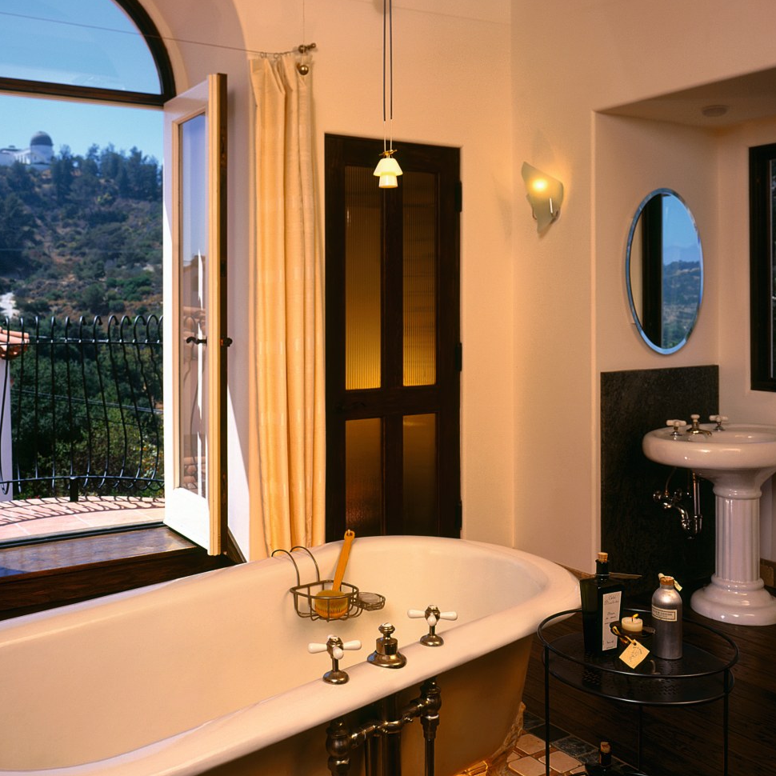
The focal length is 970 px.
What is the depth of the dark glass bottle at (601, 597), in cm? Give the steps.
Opposite edges: (599, 552), (606, 652)
True size ≈ 24.0 cm
Size in pixels = √((606 - 599)² + (652 - 552)²) = 100 px
Depth = focal length · true size / size in pixels = 970 · 24.0 / 100 = 232.8 cm
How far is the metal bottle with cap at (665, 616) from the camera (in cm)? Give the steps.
Opposite edges: (667, 575), (667, 660)
True size ≈ 20.2 cm
Size in pixels = 660 - 575 = 85 px
Depth = focal length · true size / size in pixels = 970 · 20.2 / 85 = 230.5 cm
